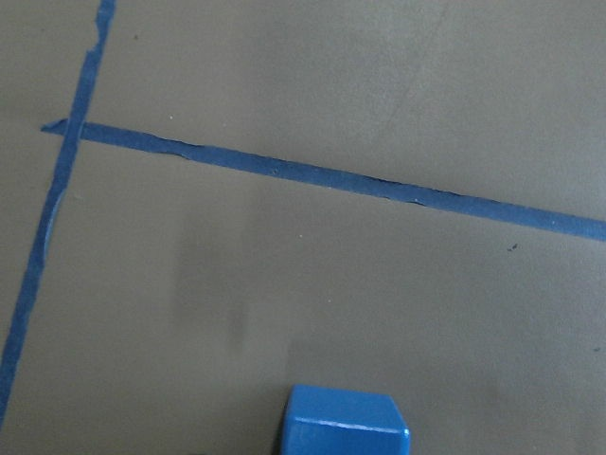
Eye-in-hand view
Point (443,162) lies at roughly 23 centimetres from the camera.
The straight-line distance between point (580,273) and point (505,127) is 8 centimetres.
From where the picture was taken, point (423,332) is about 22 centimetres away.
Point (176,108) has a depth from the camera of 24 centimetres.
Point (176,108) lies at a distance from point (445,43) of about 15 centimetres.
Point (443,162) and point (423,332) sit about 9 centimetres from each other.
